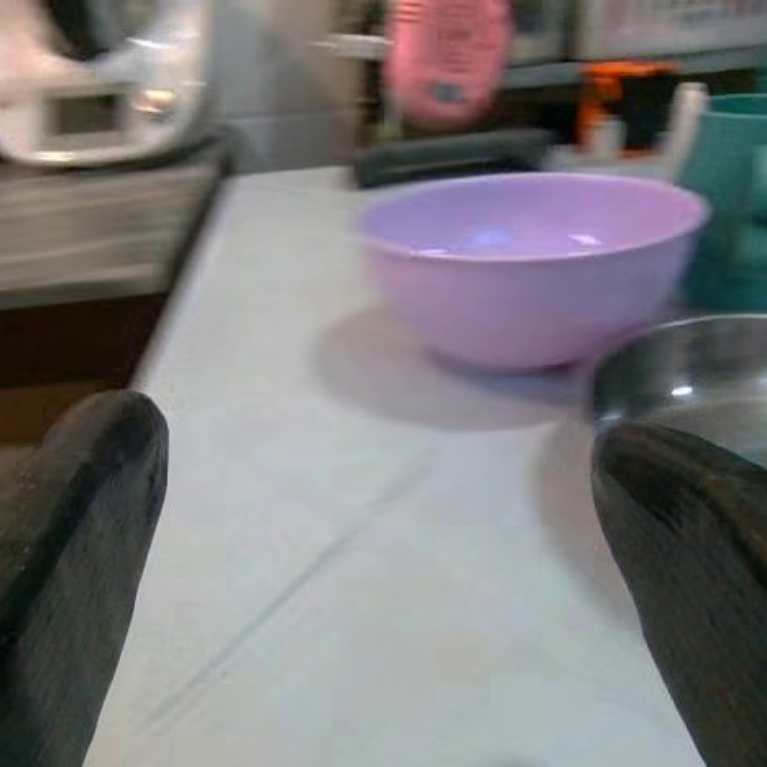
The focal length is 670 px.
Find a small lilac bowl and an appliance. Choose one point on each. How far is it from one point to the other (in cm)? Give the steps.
Small lilac bowl: pixel (513, 271), depth ~ 23.1 cm
Appliance: pixel (78, 82), depth ~ 78.1 cm
Difference across the image ~ 48.9 cm
Depth difference = 78.1 - 23.1 = 55.0 cm
Distance = sqrt(difference across the image**2 + depth difference**2) = sqrt(48.9**2 + 55.0**2) = 73.6 cm
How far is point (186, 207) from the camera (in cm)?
60.9
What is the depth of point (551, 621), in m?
0.177
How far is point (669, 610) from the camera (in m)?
0.081
